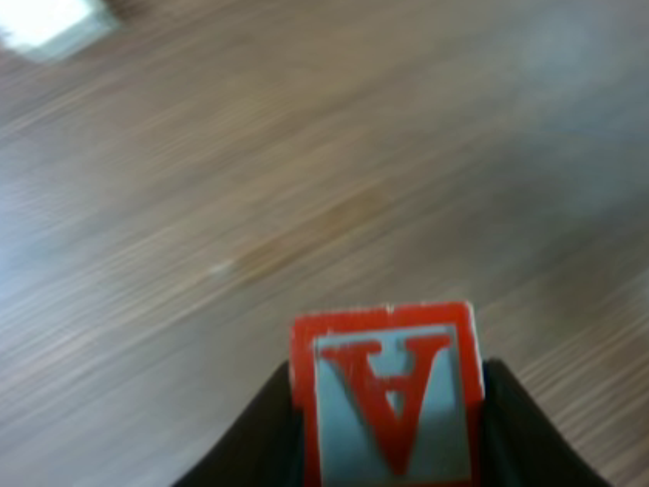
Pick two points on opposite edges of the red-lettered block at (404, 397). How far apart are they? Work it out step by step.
Real size ~ 2.9 cm
Opposite edges: (295, 404), (483, 392)
Size in pixels = sqrt((483 - 295)**2 + (404 - 392)**2) = 188 px
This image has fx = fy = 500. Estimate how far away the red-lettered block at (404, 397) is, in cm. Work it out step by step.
Distance from the camera = focal length * real size / size in pixels = 500 * 2.9 / 188 = 7.7 cm
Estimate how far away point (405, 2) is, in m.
0.252
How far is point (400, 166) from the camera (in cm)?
26.2
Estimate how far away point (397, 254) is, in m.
0.268
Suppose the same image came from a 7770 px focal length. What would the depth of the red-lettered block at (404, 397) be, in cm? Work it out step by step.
Distance from the camera = focal length * real size / size in pixels = 7770 * 2.9 / 188 = 119.9 cm
